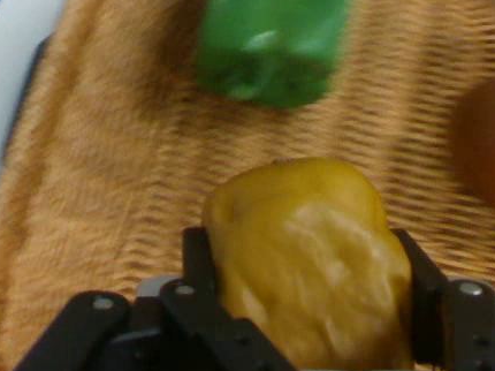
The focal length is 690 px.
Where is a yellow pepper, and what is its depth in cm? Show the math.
Position in the image: (311, 259)
Edges: (218, 271), (409, 261)
Size in pixels = sqrt((409 - 218)^2 + (271 - 261)^2) = 191 px
Real size ≈ 4.2 cm
Depth = focal length * real size / size in pixels = 690 * 4.2 / 191 = 15.2 cm
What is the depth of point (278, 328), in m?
0.148
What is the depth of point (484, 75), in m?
0.341
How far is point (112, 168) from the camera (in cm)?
33.3
